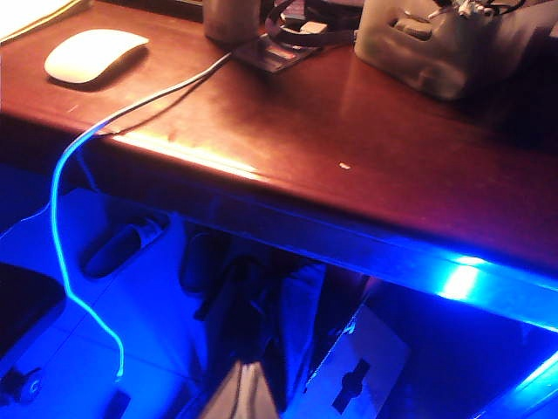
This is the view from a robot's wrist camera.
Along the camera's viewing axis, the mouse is 380 mm out.
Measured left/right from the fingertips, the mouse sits 183 mm to the left.
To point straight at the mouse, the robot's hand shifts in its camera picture up.
